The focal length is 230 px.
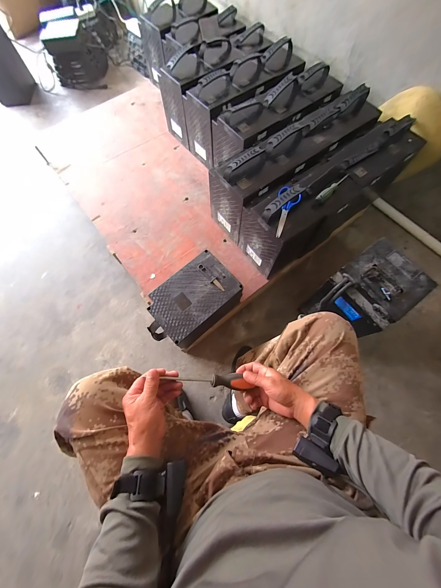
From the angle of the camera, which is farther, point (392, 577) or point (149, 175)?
point (149, 175)

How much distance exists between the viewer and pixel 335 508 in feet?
0.954

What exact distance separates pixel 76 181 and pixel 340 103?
1064 mm

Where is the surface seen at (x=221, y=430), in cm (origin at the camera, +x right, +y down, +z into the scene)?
(0.3, 28.8, 49.2)

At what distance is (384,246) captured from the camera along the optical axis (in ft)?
2.127

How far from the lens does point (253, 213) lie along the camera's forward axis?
676 millimetres

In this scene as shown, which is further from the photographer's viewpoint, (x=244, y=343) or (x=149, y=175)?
(x=149, y=175)

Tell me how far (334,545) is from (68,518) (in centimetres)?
90.3

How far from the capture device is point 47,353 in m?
0.901

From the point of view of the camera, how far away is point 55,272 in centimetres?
99.8

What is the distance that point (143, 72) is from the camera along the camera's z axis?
55.08 inches

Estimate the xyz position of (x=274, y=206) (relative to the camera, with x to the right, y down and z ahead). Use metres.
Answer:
(0.146, -0.234, 0.629)

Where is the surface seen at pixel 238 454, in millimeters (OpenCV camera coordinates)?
(32, 278, 405)

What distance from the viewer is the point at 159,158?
1077mm

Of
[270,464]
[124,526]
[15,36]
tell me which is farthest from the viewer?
[15,36]

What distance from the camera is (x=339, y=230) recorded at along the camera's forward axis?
1025mm

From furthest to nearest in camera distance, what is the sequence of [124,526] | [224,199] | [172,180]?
[172,180]
[224,199]
[124,526]

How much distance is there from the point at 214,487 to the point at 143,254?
30.18 inches

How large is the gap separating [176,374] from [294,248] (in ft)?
2.086

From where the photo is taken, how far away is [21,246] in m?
1.044

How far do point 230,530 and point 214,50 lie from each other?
4.581 ft

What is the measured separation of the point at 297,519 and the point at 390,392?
2.588 ft

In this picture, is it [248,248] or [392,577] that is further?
[248,248]
